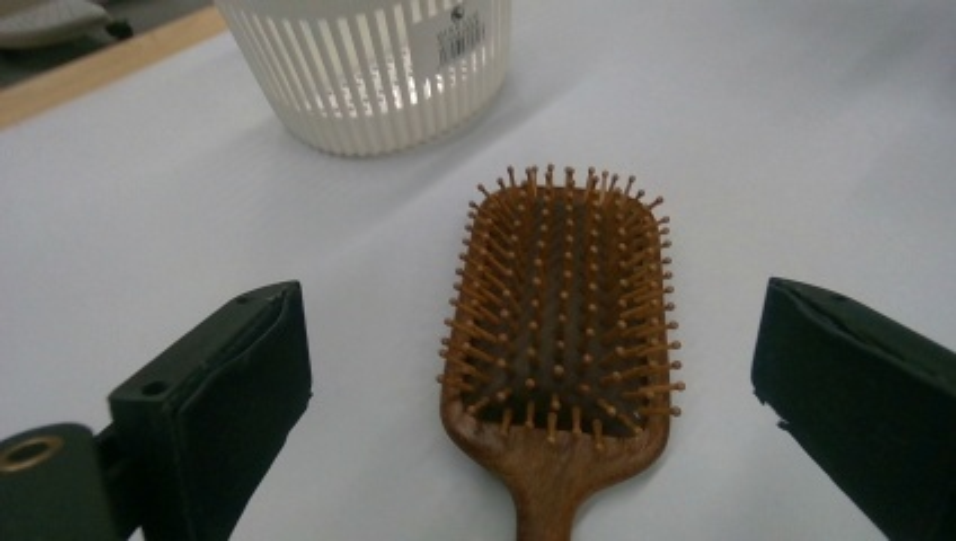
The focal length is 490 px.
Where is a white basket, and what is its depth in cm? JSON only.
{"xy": [377, 71], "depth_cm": 22.5}
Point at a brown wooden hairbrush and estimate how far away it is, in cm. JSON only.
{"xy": [560, 411], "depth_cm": 16.3}
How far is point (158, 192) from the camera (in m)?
0.265
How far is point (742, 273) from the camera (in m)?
0.215
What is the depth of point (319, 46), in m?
0.212
